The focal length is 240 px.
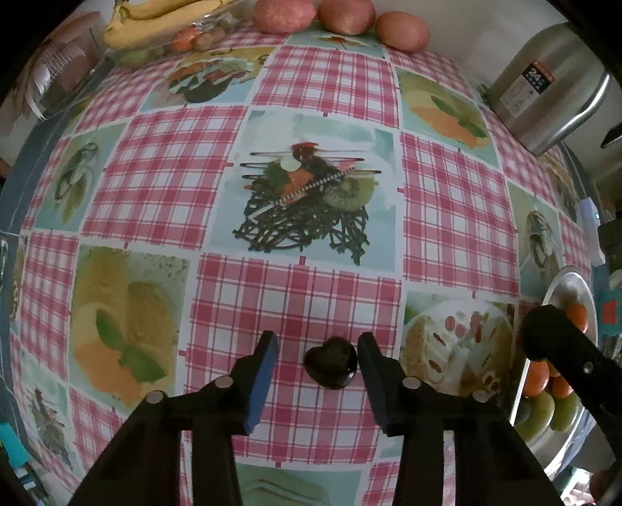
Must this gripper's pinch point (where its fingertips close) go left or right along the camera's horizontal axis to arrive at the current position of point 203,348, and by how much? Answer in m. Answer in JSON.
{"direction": "left", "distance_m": 0.064}

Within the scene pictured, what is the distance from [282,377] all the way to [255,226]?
88 millimetres

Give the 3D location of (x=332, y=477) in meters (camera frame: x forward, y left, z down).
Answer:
(0.114, -0.011, 0.132)

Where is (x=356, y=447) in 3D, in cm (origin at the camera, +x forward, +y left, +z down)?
(11.9, -2.6, 10.8)

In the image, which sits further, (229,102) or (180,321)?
(229,102)

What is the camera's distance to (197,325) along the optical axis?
0.405 feet

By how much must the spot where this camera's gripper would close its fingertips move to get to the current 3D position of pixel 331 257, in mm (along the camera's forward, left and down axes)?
(7, -10, -44)

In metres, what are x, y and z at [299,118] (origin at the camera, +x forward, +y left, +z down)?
(0.152, 0.012, -0.117)

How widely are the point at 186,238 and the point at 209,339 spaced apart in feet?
0.204

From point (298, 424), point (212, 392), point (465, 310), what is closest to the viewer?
point (212, 392)

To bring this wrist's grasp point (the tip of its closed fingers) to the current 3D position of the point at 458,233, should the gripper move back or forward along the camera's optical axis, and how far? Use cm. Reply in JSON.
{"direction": "forward", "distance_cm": 2.0}

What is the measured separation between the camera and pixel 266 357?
0.092 meters

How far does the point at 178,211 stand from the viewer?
0.133m

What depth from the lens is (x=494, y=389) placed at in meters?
0.134

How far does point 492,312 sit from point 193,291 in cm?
20.7

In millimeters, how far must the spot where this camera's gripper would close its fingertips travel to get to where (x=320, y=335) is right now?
3

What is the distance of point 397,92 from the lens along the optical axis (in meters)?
0.168

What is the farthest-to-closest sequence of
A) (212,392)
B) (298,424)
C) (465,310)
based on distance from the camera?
(465,310) → (298,424) → (212,392)

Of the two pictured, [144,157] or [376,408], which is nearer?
[376,408]

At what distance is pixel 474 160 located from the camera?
6.51 inches

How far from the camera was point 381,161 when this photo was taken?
0.500 ft

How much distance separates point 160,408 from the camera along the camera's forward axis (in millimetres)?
55

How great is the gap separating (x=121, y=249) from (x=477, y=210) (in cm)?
26.8

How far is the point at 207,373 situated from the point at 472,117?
1.103 ft

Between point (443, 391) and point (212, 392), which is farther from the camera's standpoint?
point (443, 391)

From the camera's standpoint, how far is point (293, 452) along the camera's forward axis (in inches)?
4.53

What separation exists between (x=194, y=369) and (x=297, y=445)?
0.249 ft
